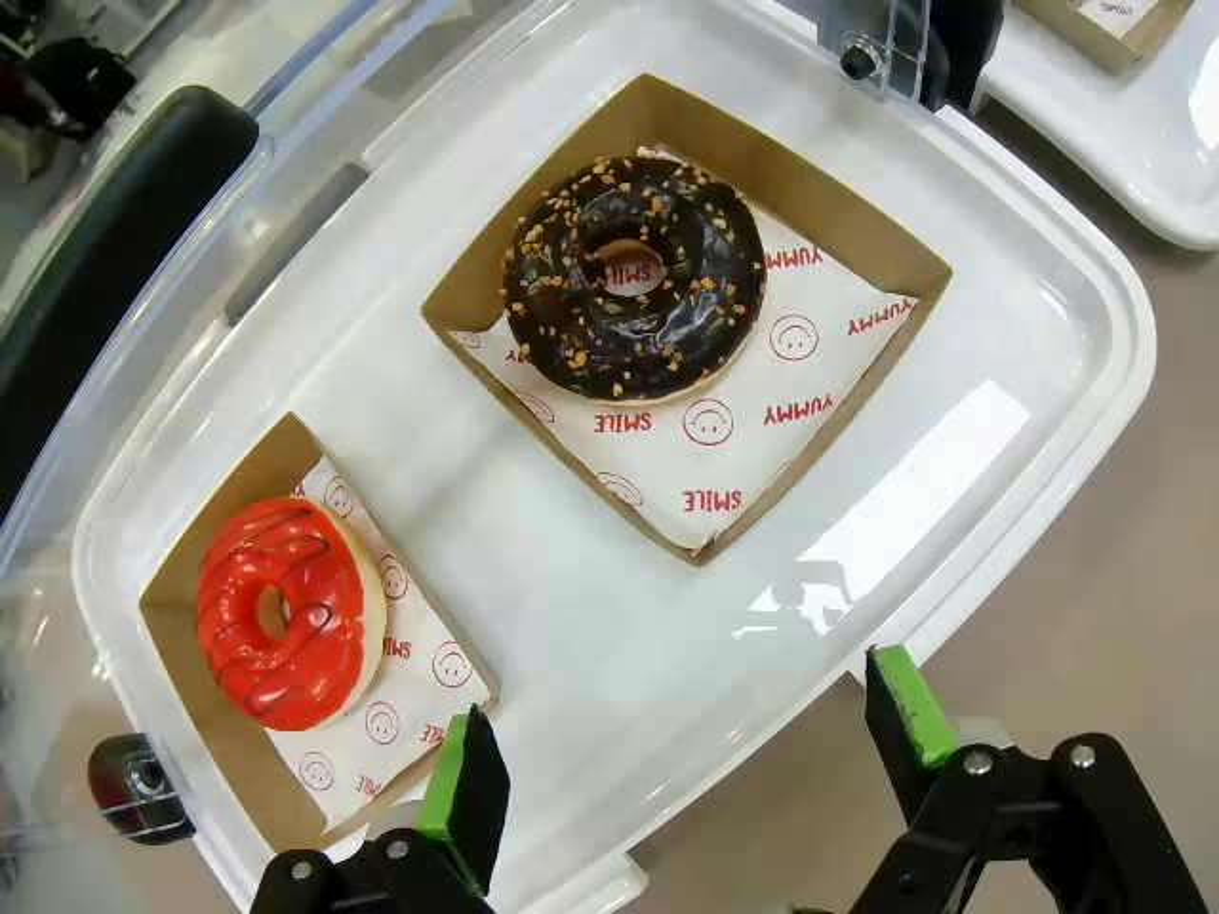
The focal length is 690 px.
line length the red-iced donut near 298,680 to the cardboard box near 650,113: 254 mm
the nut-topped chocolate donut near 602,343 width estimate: 89 mm
